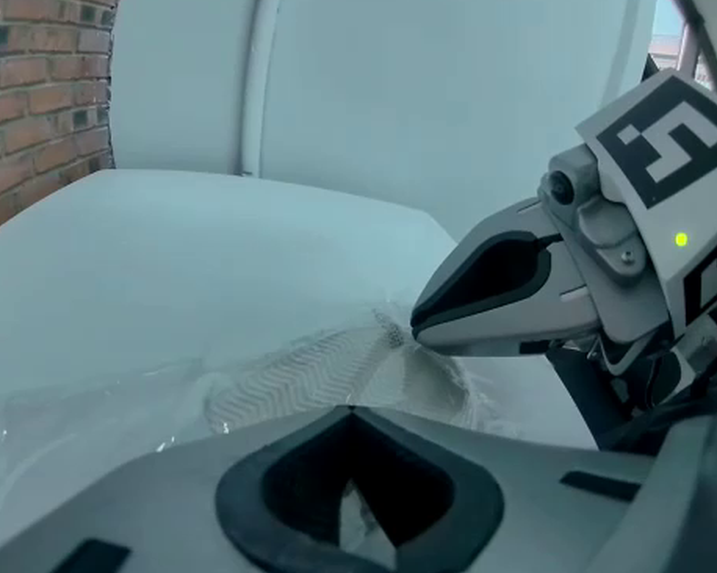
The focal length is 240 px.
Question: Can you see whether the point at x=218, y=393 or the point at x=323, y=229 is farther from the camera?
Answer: point at x=323, y=229

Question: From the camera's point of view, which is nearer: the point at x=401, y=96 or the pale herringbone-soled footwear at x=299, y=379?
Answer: pale herringbone-soled footwear at x=299, y=379

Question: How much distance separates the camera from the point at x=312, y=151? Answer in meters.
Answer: 0.503

